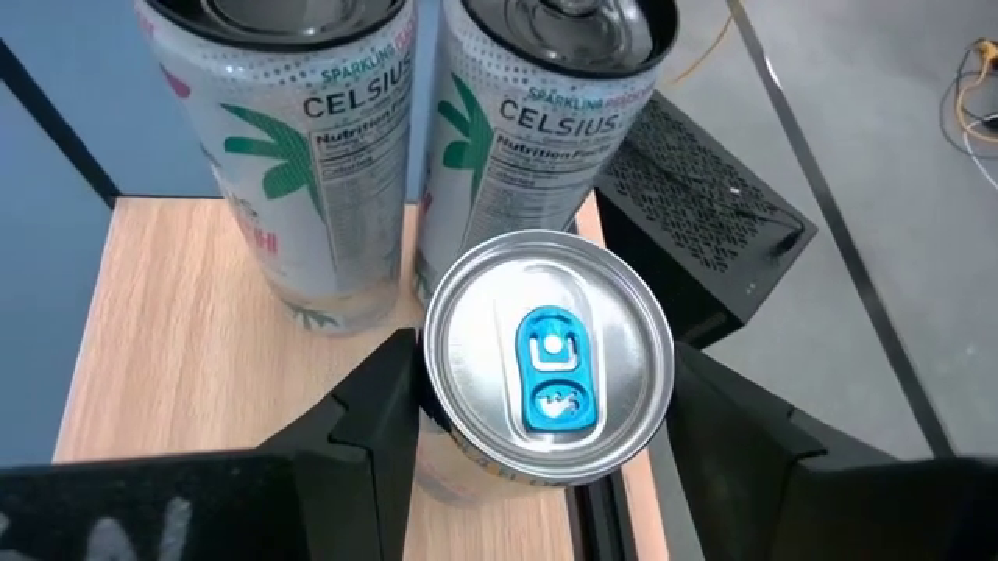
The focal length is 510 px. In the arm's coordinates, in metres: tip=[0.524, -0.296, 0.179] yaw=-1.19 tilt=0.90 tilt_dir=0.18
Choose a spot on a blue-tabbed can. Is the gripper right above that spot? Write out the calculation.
Blue-tabbed can: at (549, 370)
Where the gripper would land: (552, 368)
Error right in the picture: about -0.004 m
Error up in the picture: about -0.004 m
Picture right, in the arm's axes = (cos(yaw), sin(yaw)) = (cos(-1.19), sin(-1.19)) = (0.372, -0.928)
Picture up, in the arm's axes = (-sin(yaw), cos(yaw)) = (0.928, 0.372)
Move = error right * picture right + error up * picture up = -0.004 * (0.372, -0.928) + (-0.004) * (0.928, 0.372) = (-0.005, 0.002) m
New position = tip + move = (0.524, -0.296) + (-0.005, 0.002) = (0.519, -0.294) m
Length of the move = sqrt((-0.005)^2 + 0.002^2) = 0.005 m
Lined up (within 0.02 m)? 0.005 < 0.02, so yes
